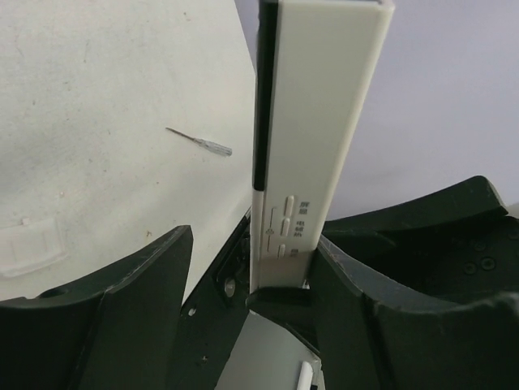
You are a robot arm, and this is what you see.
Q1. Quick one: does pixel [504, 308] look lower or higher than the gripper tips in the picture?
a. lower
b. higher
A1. a. lower

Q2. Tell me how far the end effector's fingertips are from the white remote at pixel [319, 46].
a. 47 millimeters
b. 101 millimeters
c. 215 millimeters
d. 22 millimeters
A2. b. 101 millimeters

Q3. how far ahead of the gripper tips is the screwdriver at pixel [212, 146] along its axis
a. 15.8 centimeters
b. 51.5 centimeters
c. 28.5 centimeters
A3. c. 28.5 centimeters

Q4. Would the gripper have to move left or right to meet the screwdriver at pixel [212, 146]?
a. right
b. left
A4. b. left

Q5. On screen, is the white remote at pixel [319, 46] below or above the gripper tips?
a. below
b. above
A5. b. above

